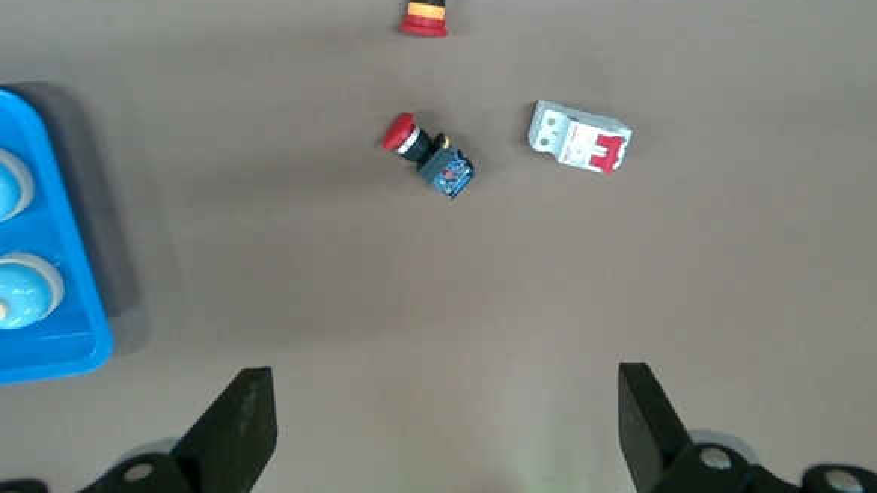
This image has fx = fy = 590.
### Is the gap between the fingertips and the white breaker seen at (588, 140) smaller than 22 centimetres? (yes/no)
no

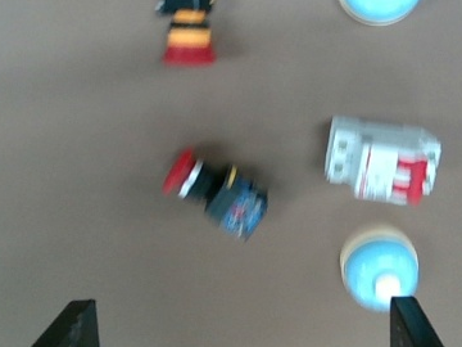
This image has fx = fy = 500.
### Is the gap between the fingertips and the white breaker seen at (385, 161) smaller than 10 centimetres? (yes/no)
no

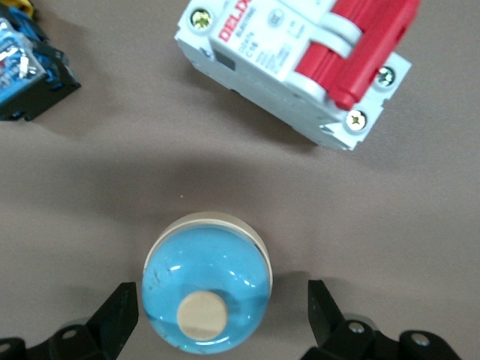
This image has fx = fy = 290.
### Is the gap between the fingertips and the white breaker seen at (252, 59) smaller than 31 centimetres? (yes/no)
yes

